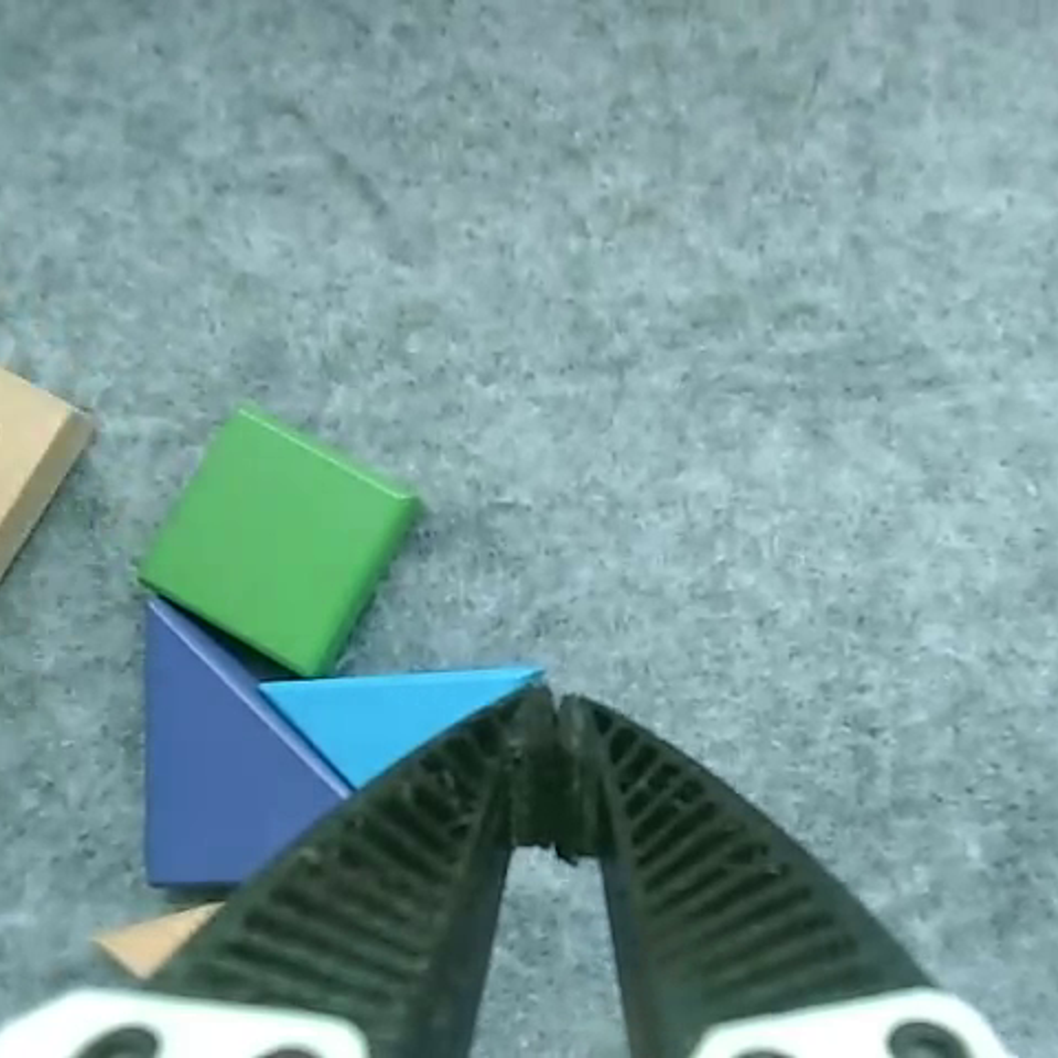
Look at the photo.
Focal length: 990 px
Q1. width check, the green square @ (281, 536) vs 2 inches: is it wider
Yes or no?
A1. No

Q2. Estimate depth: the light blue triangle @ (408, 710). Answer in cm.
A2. 16.0 centimeters

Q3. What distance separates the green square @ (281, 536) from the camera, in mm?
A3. 166 millimeters

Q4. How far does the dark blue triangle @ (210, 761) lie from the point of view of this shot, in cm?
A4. 16.1 centimeters

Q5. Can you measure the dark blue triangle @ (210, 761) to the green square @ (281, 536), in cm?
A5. 3.8 centimeters

